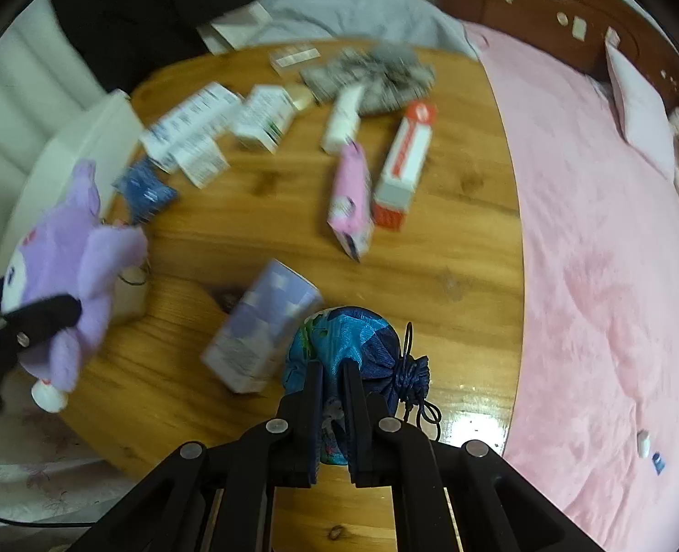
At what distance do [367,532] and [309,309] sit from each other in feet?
0.56

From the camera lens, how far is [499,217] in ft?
0.68

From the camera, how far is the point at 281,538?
0.464 feet

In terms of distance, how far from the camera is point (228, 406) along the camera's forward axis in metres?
0.18

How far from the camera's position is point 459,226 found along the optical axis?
0.676ft

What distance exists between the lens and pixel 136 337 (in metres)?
0.20

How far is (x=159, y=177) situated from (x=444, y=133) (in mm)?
305

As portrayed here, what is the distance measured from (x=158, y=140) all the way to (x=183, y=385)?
0.849 feet

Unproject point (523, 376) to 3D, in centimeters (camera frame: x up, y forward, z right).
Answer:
(-11.5, 27.1, 22.0)

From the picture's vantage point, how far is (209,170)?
0.808ft

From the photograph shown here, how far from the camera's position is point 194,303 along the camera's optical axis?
205 millimetres

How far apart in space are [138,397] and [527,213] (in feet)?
1.65

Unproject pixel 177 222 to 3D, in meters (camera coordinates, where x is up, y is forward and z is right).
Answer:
(0.053, 0.233, -0.151)

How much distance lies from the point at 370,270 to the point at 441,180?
10.3cm

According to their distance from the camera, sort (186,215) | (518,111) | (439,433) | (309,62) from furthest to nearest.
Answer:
(518,111) → (309,62) → (186,215) → (439,433)

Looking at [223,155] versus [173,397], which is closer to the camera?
[173,397]

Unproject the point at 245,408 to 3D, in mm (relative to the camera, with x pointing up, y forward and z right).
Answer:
(-92, 176, -66)

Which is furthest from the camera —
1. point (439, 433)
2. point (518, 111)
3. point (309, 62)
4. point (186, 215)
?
point (518, 111)

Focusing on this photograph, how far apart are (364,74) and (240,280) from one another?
258 mm

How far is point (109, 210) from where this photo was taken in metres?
0.26

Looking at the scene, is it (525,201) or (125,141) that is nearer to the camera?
(125,141)

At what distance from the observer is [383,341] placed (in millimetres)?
126

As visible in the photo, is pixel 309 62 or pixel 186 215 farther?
pixel 309 62
